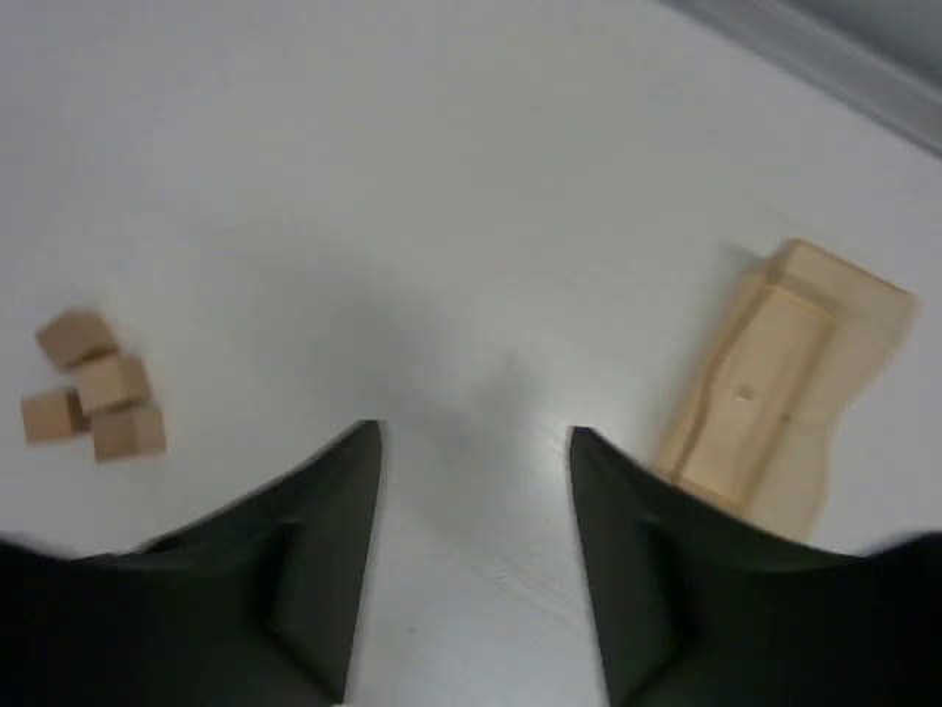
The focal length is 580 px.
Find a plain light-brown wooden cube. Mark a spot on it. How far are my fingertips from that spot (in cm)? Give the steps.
Where the fingertips would meet: at (470, 445), depth ~ 14.9 cm
Plain light-brown wooden cube: at (53, 416), depth ~ 38.2 cm
Ahead = object depth - fingertip depth = 38.2 - 14.9 = 23.3 cm
Right of the fingertips ~ -28.3 cm
Down from the fingertips ~ 1.5 cm
Distance = sqrt(ahead**2 + right**2 + down**2) = sqrt(23.3**2 + (-28.3)**2 + 1.5**2) = 36.7 cm
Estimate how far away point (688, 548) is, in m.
0.07
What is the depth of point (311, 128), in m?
0.41
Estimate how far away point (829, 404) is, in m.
0.39
